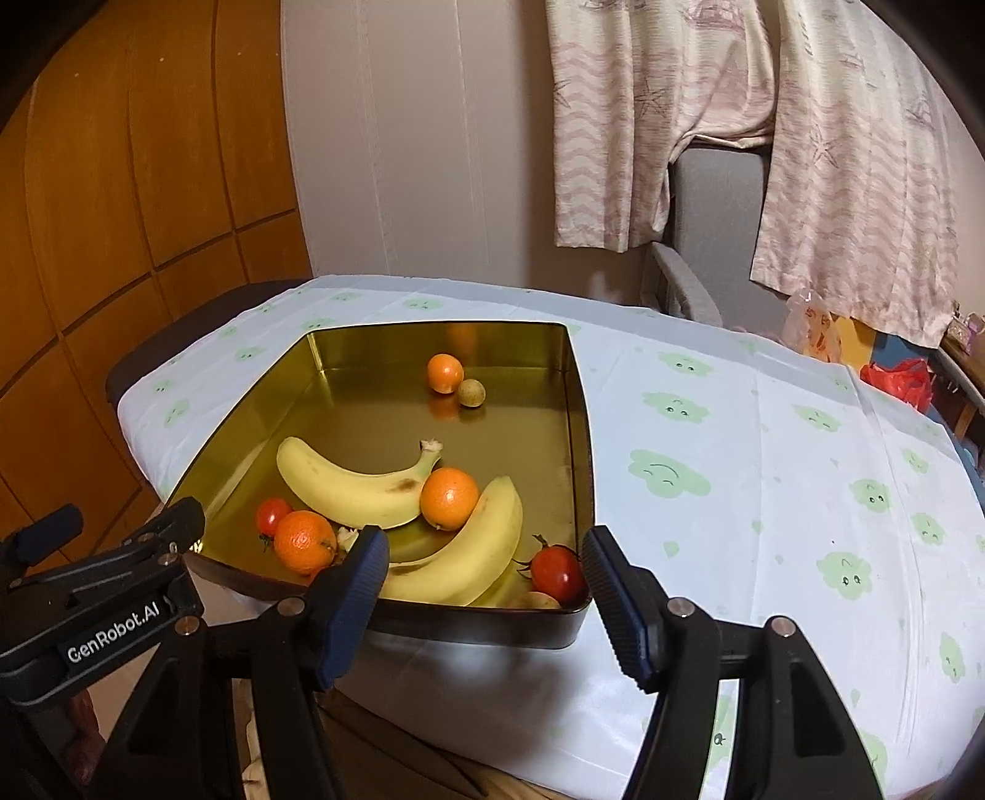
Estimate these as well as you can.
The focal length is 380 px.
Does the banana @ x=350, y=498 fall short of being as close to the camera as the small yellowish round fruit @ x=470, y=390? no
Would the small yellowish round fruit @ x=470, y=390 take up less of the picture if it were relocated to the banana's position? no
To nest the tomato @ x=271, y=509 onto the small yellowish round fruit @ x=470, y=390, which horizontal direction must the tomato @ x=271, y=509 move as the camera sees it: left or right? right
Quick one: tapping the small yellowish round fruit @ x=470, y=390 to move it farther from the tomato @ x=271, y=509. right or left side, as seen in the image? left
